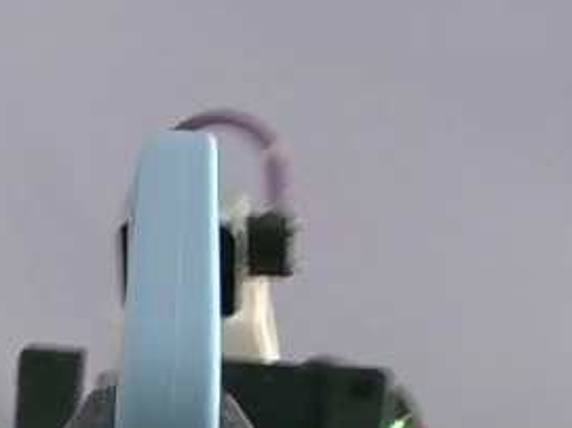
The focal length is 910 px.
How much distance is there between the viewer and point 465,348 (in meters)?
0.88

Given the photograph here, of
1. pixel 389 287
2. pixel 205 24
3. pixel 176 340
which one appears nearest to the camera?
pixel 176 340

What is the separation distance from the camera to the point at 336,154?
2.759 ft

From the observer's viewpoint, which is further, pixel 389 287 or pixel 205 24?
pixel 389 287

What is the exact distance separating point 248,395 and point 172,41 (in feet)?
1.88

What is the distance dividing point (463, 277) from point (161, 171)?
0.76 m

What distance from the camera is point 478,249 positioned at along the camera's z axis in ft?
2.82

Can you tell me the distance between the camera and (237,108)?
83.1cm

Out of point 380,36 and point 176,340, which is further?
point 380,36

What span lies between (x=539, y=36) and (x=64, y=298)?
0.49 m

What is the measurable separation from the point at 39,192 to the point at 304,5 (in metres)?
0.30

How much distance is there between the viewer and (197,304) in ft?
0.38

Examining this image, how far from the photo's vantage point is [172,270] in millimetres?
119

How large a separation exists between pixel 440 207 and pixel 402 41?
15.3 centimetres

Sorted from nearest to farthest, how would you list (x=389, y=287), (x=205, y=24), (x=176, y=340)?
1. (x=176, y=340)
2. (x=205, y=24)
3. (x=389, y=287)

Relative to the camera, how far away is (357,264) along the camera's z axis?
862mm

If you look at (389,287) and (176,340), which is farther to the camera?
(389,287)

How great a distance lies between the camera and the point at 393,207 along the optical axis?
0.85 metres

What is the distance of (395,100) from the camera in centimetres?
83.1

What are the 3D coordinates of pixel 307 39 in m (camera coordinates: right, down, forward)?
(0.015, -0.152, 0.819)

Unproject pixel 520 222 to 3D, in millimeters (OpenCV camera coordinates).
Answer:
(208, 10, 855)

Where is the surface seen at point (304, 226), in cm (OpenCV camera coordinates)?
(1.5, 1.3, 85.6)

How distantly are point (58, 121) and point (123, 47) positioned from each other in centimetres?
9.1
